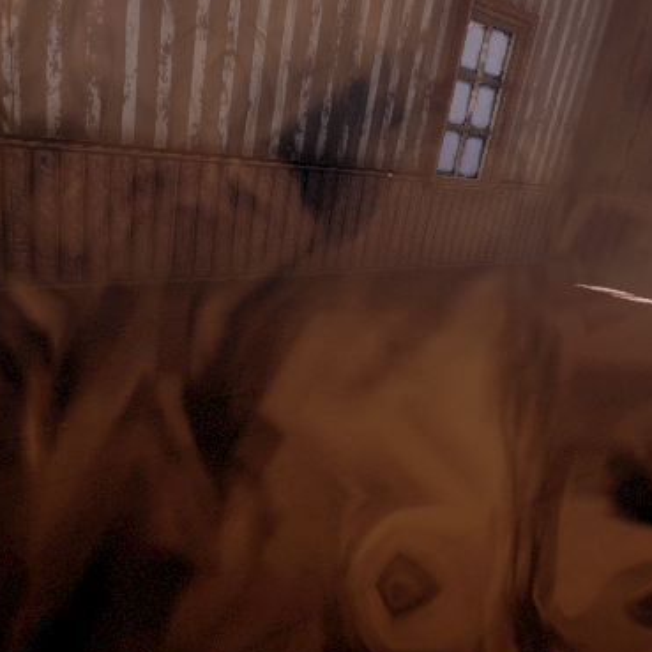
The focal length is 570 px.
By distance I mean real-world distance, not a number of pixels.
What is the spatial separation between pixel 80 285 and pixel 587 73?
578cm

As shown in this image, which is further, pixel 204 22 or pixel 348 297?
pixel 348 297

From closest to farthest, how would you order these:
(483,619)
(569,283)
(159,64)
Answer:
(483,619) → (159,64) → (569,283)

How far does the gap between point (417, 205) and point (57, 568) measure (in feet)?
15.0

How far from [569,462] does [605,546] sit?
0.51 m

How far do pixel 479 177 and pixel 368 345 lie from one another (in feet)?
10.9

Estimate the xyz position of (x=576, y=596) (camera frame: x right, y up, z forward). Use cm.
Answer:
(62, -69, 155)

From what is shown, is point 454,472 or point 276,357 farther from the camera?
point 276,357

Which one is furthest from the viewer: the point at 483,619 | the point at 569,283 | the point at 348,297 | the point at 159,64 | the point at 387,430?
the point at 569,283

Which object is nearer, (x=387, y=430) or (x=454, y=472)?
(x=454, y=472)

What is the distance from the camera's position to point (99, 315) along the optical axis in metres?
2.92

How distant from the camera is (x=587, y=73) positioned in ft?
21.3

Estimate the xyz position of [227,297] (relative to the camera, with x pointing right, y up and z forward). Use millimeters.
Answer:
(-665, 182, 3636)

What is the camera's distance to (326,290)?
423cm

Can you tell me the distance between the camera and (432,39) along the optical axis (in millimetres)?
4770

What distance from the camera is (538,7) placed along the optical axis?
5.56 m

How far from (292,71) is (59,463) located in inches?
127

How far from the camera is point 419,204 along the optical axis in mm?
5281

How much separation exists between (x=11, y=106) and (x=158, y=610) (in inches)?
107

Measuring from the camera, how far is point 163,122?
3.41 meters

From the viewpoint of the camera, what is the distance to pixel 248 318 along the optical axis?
3.28m

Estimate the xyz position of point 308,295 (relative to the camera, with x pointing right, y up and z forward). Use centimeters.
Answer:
(-15, 21, 400)

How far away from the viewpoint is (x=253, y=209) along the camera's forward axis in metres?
4.04
